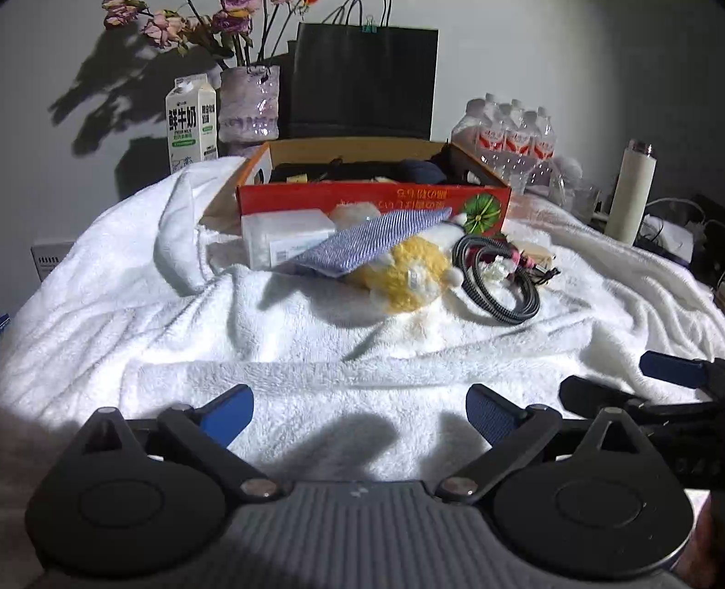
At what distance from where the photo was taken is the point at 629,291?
0.30 metres

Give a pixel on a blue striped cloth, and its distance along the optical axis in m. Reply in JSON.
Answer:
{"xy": [364, 241], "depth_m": 0.217}

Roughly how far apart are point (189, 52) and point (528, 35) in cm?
73.6

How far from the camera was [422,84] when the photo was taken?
0.51 m

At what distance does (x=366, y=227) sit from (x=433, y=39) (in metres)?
0.47

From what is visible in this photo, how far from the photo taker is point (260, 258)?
29.1 cm

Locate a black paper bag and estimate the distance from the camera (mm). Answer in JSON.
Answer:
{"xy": [364, 83], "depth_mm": 519}

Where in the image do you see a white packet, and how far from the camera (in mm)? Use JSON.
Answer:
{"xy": [286, 237], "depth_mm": 296}

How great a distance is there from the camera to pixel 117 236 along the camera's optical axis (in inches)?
12.45

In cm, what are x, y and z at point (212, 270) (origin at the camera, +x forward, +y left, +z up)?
(31.6, 14.8, 2.4)

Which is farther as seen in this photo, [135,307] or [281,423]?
[135,307]

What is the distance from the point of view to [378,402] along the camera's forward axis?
189mm

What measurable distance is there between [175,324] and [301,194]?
0.675 feet

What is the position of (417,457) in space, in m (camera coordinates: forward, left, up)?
(0.160, -0.028, -0.083)

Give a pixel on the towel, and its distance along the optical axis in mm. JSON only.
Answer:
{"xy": [135, 326], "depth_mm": 219}

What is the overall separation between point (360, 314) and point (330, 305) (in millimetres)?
24

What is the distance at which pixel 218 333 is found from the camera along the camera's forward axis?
0.23 metres

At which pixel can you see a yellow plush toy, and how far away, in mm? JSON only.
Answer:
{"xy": [406, 276], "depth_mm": 212}

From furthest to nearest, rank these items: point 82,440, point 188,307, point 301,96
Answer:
point 301,96
point 188,307
point 82,440

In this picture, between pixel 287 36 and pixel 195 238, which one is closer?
pixel 195 238

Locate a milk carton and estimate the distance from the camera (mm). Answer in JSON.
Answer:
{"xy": [190, 125], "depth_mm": 484}

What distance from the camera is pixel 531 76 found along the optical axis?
1.863 ft

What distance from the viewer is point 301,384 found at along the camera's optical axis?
194 mm
